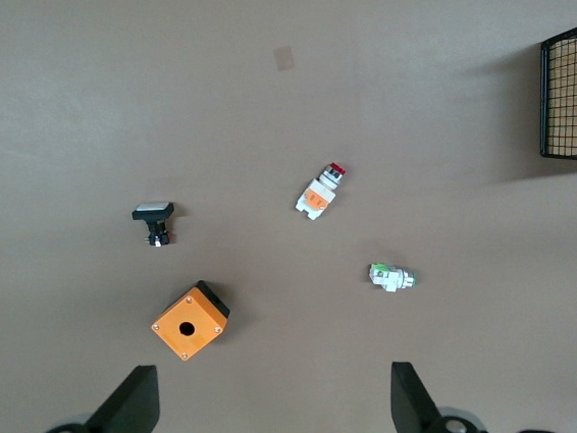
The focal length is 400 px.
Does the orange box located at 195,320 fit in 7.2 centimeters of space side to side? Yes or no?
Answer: No.
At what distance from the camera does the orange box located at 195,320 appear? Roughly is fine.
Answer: Close to 56 centimeters.
